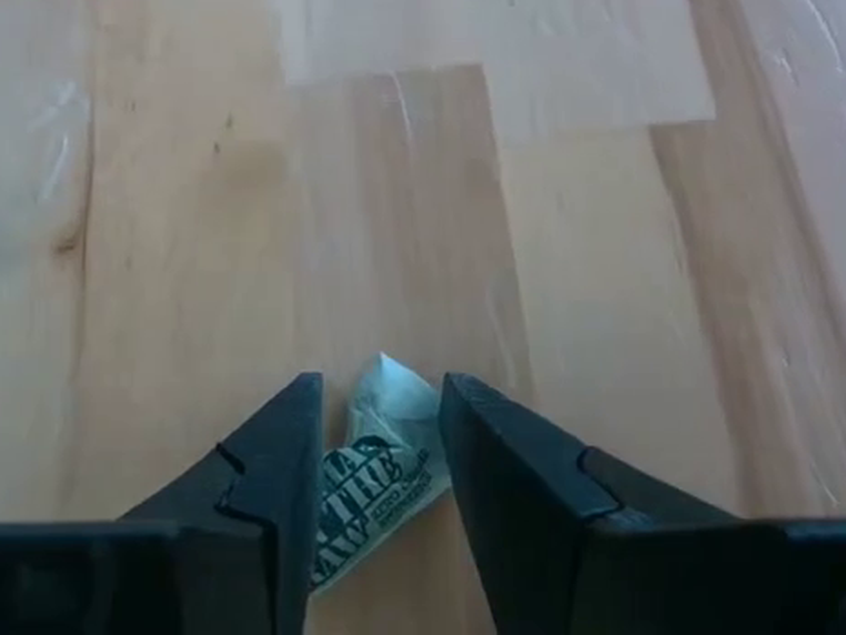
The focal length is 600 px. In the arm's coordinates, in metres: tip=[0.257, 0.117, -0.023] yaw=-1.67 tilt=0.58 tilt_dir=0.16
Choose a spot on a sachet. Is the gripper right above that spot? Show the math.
Sachet: pixel (386, 381)
Spot straight below the gripper: (397, 404)
Error right in the image ≈ 0.000 m
Error up in the image ≈ 0.004 m
Image right, in the arm's axes = (cos(yaw), sin(yaw)) = (cos(-1.67), sin(-1.67)) = (-0.099, -0.995)
Image up, in the arm's axes = (-sin(yaw), cos(yaw)) = (0.995, -0.099)
Move = error right * image right + error up * image up = 0.000 * (-0.099, -0.995) + 0.004 * (0.995, -0.099) = (0.004, 0.000) m
Target = tip + move = (0.257, 0.117) + (0.004, 0.000) = (0.261, 0.117) m
Length of the move = sqrt(0.004^2 + 0.000^2) = 0.004 m
Lined up (within 0.02 m)? 0.004 < 0.02, so yes
